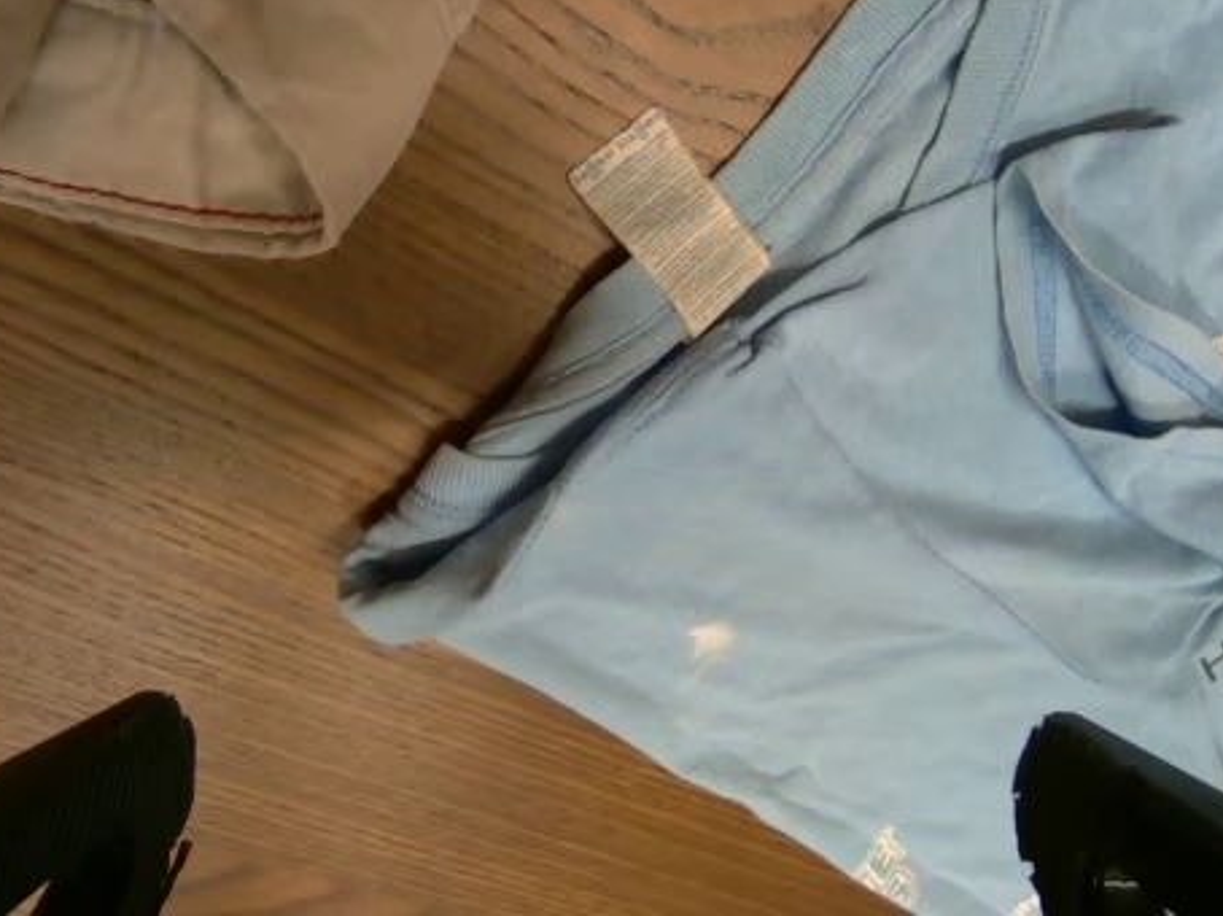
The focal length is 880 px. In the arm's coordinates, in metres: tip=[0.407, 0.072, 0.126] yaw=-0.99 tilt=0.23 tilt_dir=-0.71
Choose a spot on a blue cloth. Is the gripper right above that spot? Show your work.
Blue cloth: pixel (1043, 470)
Going straight down, the gripper lands at: (491, 368)
Error right in the picture: about 0.157 m
Error up in the picture: about -0.037 m
Picture right, in the arm's axes = (cos(yaw), sin(yaw)) = (cos(-0.99), sin(-0.99)) = (0.549, -0.836)
Picture up, in the arm's axes = (-sin(yaw), cos(yaw)) = (0.836, 0.549)
Move = error right * picture right + error up * picture up = 0.157 * (0.549, -0.836) + (-0.037) * (0.836, 0.549) = (0.055, -0.152) m
Goal = tip + move = (0.407, 0.072) + (0.055, -0.152) = (0.462, -0.080) m
Distance to move = sqrt(0.055^2 + (-0.152)^2) = 0.162 m
Lined up (within 0.02 m)? 0.162 >= 0.02, so no
